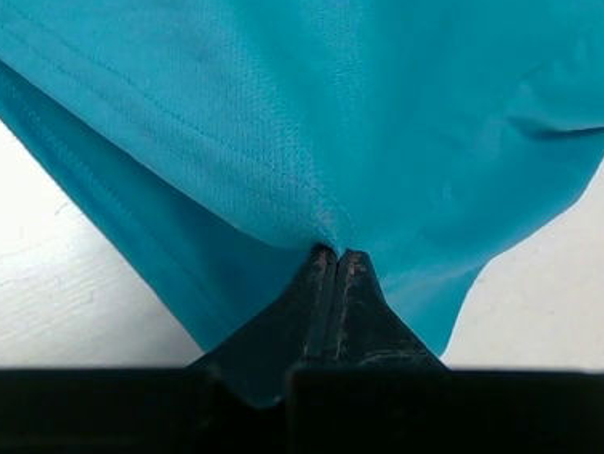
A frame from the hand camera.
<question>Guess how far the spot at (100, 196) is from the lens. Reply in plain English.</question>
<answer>The estimated depth of the spot at (100, 196) from the camera is 10.3 inches.</answer>
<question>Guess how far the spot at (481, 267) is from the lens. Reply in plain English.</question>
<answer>The estimated depth of the spot at (481, 267) from the camera is 12.5 inches.</answer>
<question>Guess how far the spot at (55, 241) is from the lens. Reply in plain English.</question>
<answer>The estimated depth of the spot at (55, 241) from the camera is 10.4 inches.</answer>
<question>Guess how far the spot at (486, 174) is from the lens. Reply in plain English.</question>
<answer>The estimated depth of the spot at (486, 174) from the camera is 12.1 inches.</answer>
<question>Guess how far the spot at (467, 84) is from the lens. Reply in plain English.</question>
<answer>The estimated depth of the spot at (467, 84) from the camera is 12.0 inches.</answer>
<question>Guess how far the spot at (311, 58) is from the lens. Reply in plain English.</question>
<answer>The estimated depth of the spot at (311, 58) from the camera is 10.8 inches.</answer>
